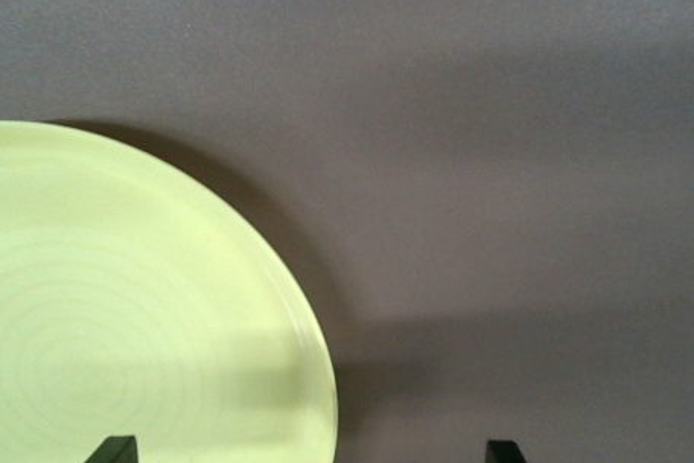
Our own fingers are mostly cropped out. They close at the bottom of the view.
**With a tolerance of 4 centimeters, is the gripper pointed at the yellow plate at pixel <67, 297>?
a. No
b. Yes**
a.

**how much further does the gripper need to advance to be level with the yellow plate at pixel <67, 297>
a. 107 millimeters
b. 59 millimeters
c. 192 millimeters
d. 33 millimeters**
d.

